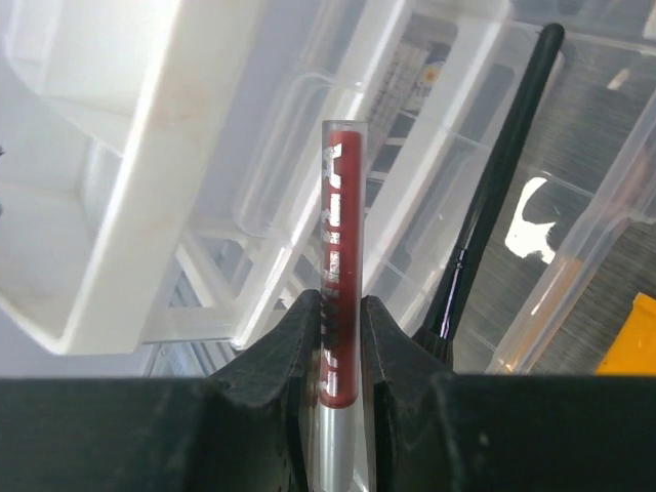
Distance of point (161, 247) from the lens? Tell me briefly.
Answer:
Looking through the camera, point (161, 247) is about 19.0 cm away.
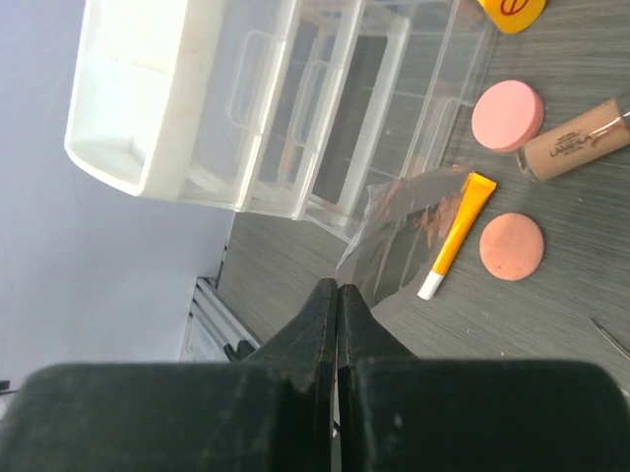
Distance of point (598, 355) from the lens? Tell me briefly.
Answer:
Looking through the camera, point (598, 355) is about 27.1 cm away.
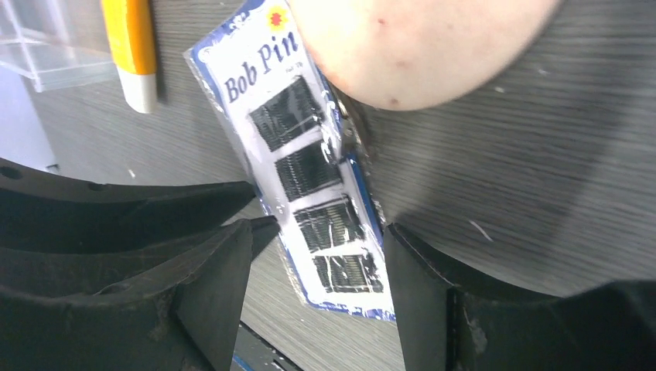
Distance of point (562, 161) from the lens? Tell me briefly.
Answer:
Looking through the camera, point (562, 161) is about 9.9 cm away.
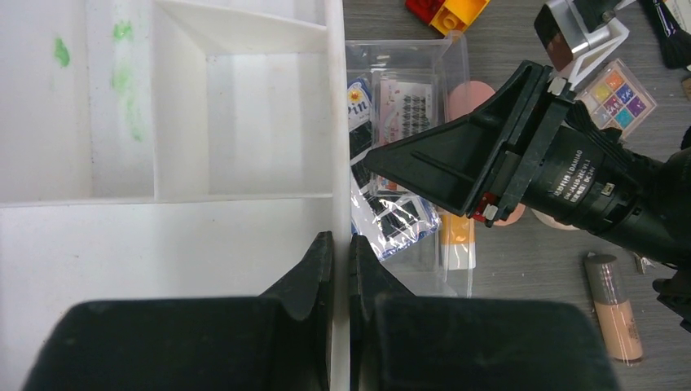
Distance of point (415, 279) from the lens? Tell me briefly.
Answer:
Looking through the camera, point (415, 279) is about 37.5 cm away.
